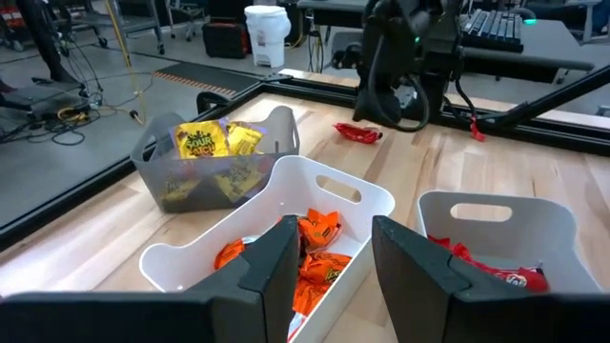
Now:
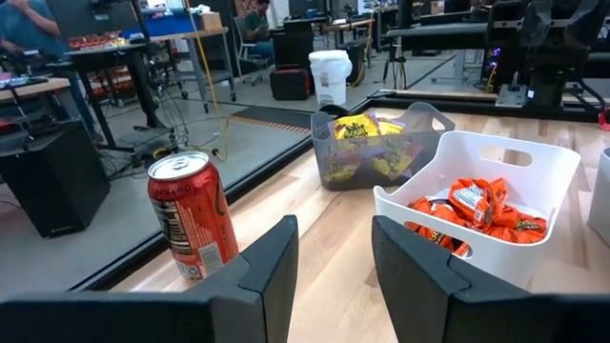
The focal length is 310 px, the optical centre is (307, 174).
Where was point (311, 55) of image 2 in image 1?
[247, 9]
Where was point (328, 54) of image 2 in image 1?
[265, 10]
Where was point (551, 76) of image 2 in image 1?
[430, 80]
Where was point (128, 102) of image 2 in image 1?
[28, 45]
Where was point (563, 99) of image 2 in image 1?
[446, 102]
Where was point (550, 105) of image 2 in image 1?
[430, 109]
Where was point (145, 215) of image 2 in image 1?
[43, 188]
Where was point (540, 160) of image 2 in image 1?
[367, 199]
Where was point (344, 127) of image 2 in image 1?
[186, 135]
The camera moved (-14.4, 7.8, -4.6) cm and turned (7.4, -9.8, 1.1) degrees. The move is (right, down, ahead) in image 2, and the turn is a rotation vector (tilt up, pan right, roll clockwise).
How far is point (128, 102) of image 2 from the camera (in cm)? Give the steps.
In image 1: (28, 45)
Lens distortion: small
With the camera's turn undone = (28, 45) rotated by (-7.4, 9.8, -1.1) degrees = (119, 106)
Parallax in x = 119 - 128 = -9 px, too small to triangulate
Depth by eye ≈ 444.6 cm
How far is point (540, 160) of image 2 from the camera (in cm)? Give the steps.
In image 1: (367, 199)
Lens distortion: small
With the camera's turn undone = (367, 199) rotated by (-7.4, 9.8, -1.1) degrees = (427, 241)
Parallax in x = 427 - 540 = -113 px
Pixels from centre = 427 - 307 = 120 px
Depth = (focal length × move right - pixels from centre × move ahead) / parallax = (310 × (-14.4) - 120 × (-4.6)) / (-113) = (-4464 - (-552)) / (-113) = -3912 / (-113) = 34.6 cm
